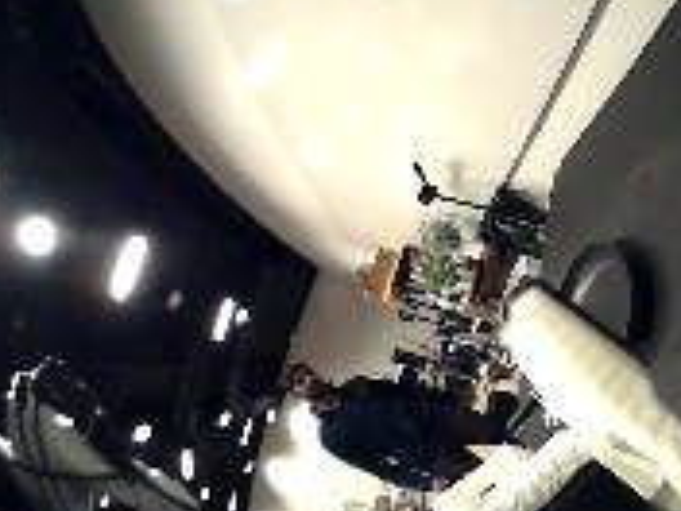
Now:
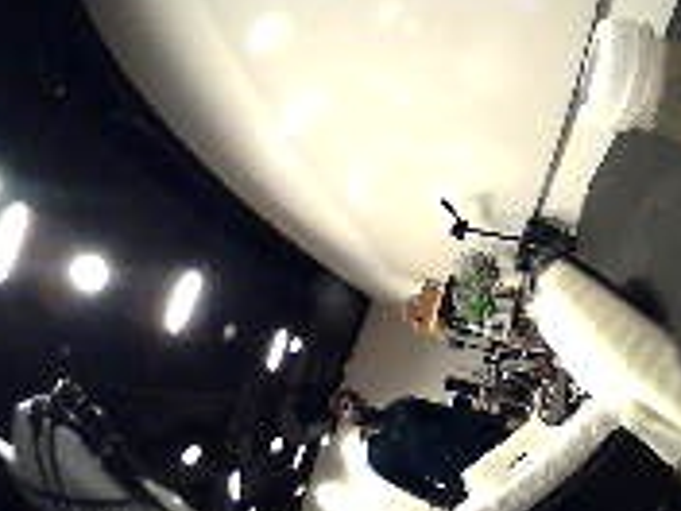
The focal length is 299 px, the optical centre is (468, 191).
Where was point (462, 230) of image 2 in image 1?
[429, 195]
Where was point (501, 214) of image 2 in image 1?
[469, 182]
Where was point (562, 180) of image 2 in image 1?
[537, 152]
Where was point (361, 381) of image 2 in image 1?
[305, 350]
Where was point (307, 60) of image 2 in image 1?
[290, 3]
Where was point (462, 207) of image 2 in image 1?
[432, 171]
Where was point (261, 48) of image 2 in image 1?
out of view
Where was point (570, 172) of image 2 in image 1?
[546, 145]
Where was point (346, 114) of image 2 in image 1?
[322, 65]
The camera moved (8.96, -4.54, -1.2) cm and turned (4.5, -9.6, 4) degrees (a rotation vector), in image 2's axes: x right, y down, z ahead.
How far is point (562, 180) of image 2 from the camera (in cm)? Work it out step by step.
Same point in image 1: (537, 152)
Lens distortion: small
Without the rotation = (537, 152) rotated by (-4.5, 9.6, -4) degrees = (589, 168)
Disparity in x = 589 - 562 = 27 px
Pixels from centre = 589 - 468 = 121 px
Depth = (focal length * move right - pixels from centre * move ahead) / disparity = (299 * 8.96 - 121 * (-1.2)) / 27 = (2679.04 - (-145.2)) / 27 = 2824.24 / 27 = 104.6 cm
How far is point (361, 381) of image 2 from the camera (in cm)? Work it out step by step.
Same point in image 1: (305, 350)
Lens distortion: too large to triangulate
Depth by eye: about 534.4 cm
